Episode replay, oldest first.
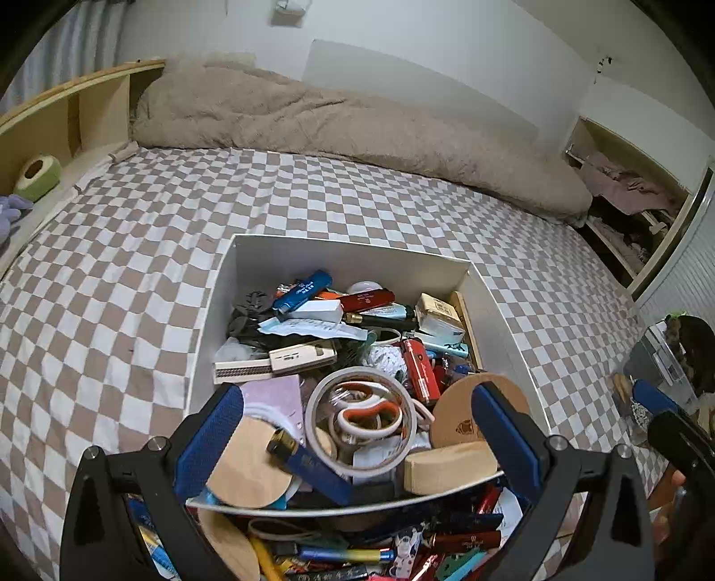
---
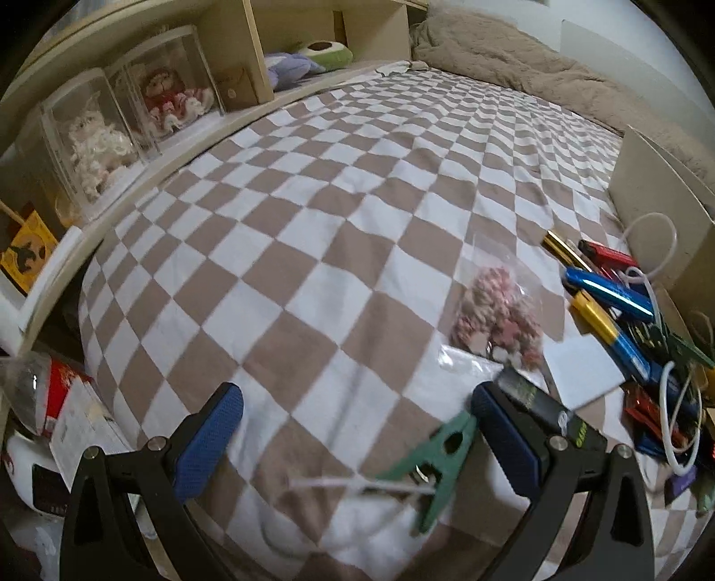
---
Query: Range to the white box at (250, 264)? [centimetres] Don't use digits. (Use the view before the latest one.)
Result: Thirty-one centimetres
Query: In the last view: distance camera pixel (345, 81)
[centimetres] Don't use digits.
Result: Forty-eight centimetres
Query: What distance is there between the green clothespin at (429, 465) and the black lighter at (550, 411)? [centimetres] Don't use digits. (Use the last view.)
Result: Six centimetres
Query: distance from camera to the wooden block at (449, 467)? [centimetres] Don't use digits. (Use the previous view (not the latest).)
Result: Sixteen centimetres
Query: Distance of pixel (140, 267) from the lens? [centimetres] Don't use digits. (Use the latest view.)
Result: Eighteen centimetres
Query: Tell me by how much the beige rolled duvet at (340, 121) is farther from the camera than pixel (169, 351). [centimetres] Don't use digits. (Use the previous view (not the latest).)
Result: Forty-six centimetres
